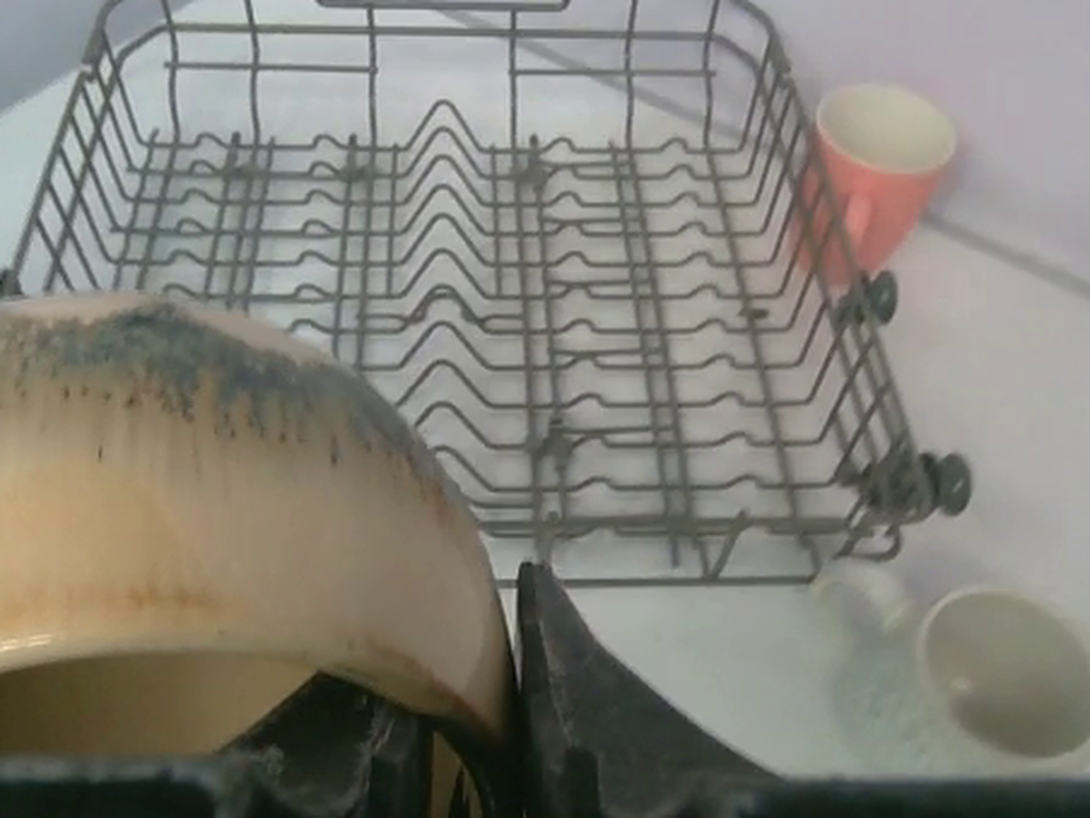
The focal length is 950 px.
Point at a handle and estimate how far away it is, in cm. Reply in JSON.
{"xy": [852, 589], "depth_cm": 42.1}
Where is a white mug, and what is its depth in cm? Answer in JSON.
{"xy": [980, 681], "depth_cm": 43.3}
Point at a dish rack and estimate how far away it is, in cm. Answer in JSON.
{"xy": [541, 215], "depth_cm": 64.4}
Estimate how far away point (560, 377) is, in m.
0.57
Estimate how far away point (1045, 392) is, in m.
0.58
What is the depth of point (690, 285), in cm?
61.3
